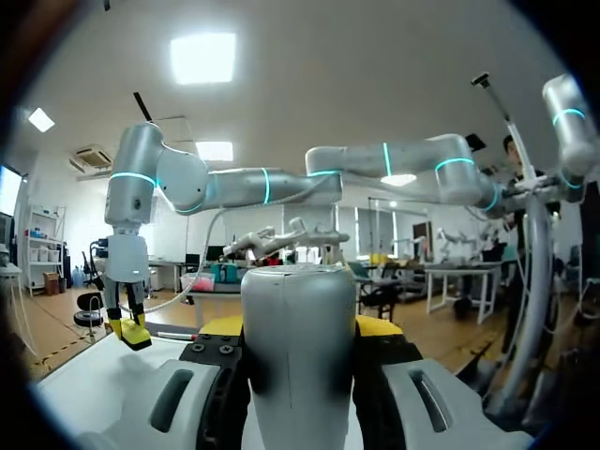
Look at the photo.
What is the distance between the camera and the spot at (184, 82)?
1.25 m.
the spot at (166, 101) further from lens than the spot at (169, 117)
Reply YES or NO.
NO
Verify: the spot at (354, 202) has smaller depth from the camera than the spot at (274, 165). Reply YES or NO.
NO
How far back from the lens is the spot at (451, 265)?
About 2.80 m from the camera.
